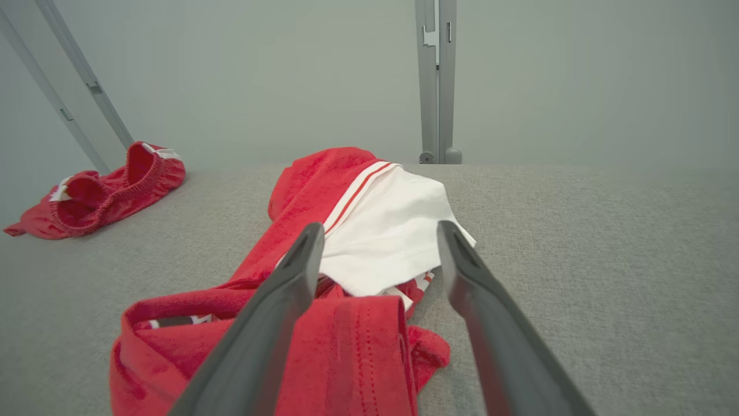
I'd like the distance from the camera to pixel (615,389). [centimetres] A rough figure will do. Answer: 14 cm.
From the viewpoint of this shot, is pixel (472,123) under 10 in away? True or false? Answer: false
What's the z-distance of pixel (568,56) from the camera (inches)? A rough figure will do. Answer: Somewhere near 20 in.
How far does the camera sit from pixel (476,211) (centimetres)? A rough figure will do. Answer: Its depth is about 27 cm.
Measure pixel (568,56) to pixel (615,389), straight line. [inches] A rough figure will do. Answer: I get 23 in.
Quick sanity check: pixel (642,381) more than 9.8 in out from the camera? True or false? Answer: false
